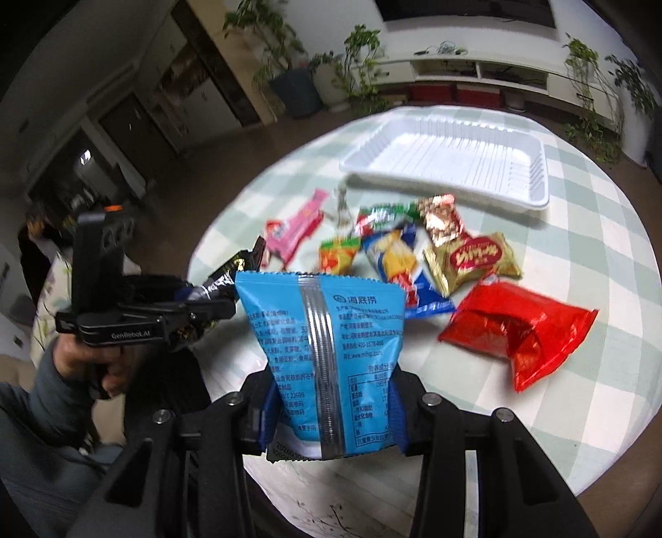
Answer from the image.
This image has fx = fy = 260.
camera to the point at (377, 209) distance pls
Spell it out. Twenty-six centimetres
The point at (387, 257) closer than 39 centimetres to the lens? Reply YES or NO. YES
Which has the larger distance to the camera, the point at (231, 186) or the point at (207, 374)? The point at (231, 186)
